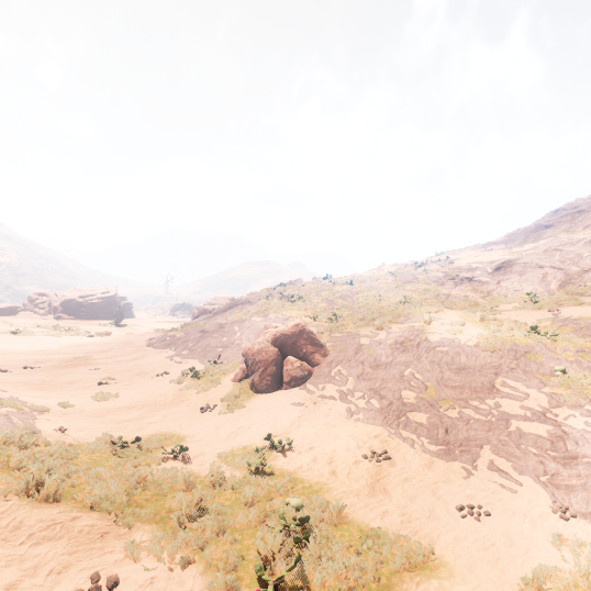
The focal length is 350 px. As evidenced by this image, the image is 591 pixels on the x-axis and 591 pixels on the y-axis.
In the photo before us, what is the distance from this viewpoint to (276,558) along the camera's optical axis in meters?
5.68

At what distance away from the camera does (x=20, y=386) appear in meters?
15.1

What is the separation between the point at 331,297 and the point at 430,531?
1817cm

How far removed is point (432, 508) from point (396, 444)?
2516 mm

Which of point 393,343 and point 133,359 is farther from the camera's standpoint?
point 133,359

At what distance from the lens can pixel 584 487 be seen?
23.6ft

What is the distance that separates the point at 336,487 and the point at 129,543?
14.6ft

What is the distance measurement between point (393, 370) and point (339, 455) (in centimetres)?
464

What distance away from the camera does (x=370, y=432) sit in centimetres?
1065

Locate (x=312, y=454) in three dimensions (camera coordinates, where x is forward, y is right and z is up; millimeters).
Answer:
(9787, 504, -4497)

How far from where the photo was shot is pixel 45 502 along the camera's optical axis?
21.2 feet

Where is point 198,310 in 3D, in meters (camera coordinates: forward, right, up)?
(45.33, -12.24, -2.01)

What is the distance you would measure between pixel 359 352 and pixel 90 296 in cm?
5524

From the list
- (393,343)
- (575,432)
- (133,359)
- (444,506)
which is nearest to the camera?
(444,506)

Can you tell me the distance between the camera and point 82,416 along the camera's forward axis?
39.5ft

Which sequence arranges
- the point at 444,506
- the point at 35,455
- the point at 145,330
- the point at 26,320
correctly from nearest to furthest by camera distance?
the point at 444,506 → the point at 35,455 → the point at 145,330 → the point at 26,320

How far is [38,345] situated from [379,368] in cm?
2649

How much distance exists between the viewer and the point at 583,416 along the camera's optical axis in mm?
8816

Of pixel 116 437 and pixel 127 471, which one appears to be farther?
pixel 116 437

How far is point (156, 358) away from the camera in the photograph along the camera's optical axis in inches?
894

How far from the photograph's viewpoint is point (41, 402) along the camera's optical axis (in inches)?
503

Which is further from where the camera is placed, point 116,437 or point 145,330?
point 145,330

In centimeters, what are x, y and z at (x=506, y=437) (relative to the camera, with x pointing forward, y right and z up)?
(897, 562, -379)
